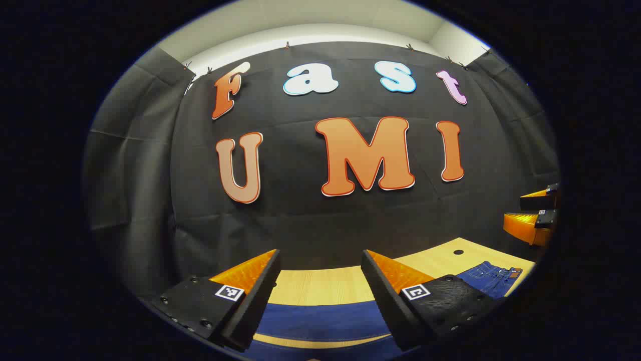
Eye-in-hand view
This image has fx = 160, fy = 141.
The direct distance between the spot at (268,123) and the table seen at (320,286) works out to 31.7 in.
The table seen at (320,286) sits 22.0 in from the camera.
Measured from the camera, the farther of the spot at (183,194) and the spot at (288,297) is the spot at (183,194).
Seen from the camera, the spot at (310,80) lies at a depth of 21.1 in.
The distance between the lens and the spot at (366,93) is 21.2 in.
